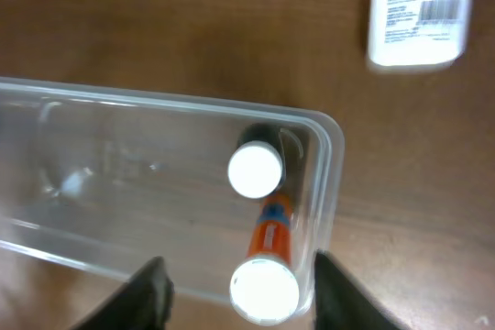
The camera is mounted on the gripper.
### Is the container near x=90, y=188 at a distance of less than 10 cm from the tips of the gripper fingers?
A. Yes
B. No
B

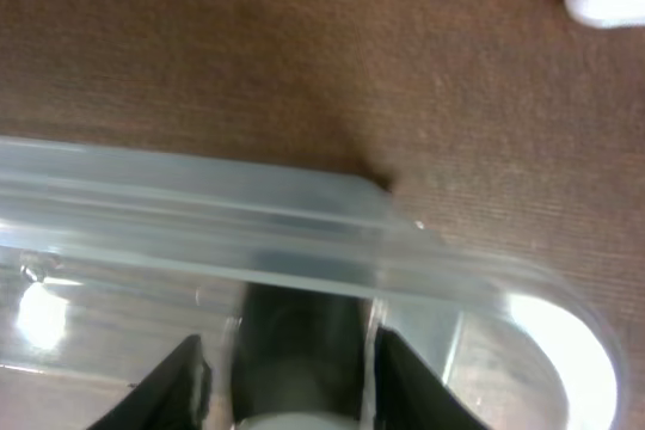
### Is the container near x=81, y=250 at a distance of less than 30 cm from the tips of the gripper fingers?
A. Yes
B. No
A

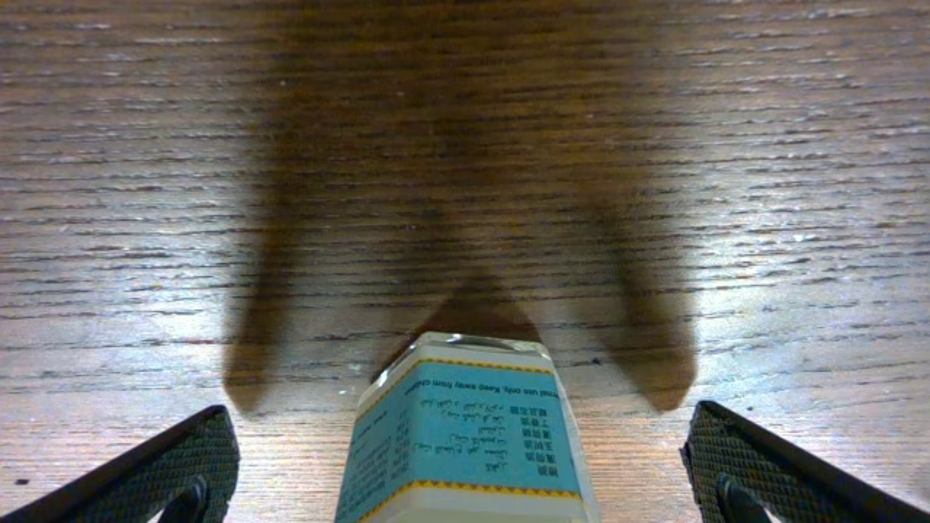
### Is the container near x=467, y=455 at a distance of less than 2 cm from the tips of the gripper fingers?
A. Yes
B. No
B

